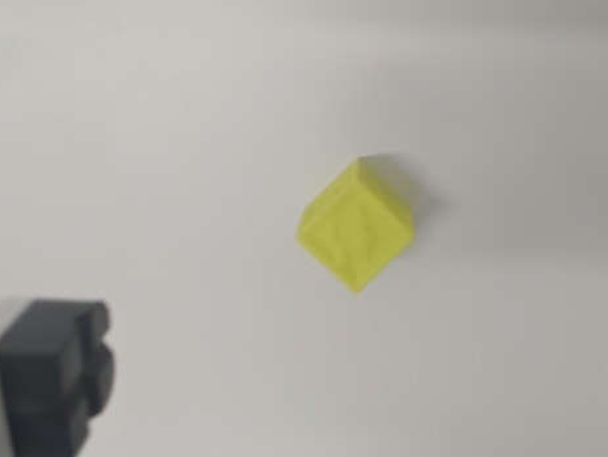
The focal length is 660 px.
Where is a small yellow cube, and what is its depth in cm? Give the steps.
Location: (356, 224)
Endpoints: (322, 261), (393, 190)
Apparent size = √((393 − 322)² + (261 − 190)²) = 100 px
Physical size ≈ 6.6 cm
Depth = focal length × physical size / apparent size = 660 × 6.6 / 100 = 43.6 cm
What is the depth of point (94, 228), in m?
0.450
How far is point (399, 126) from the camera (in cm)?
43.8
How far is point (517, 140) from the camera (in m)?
0.442
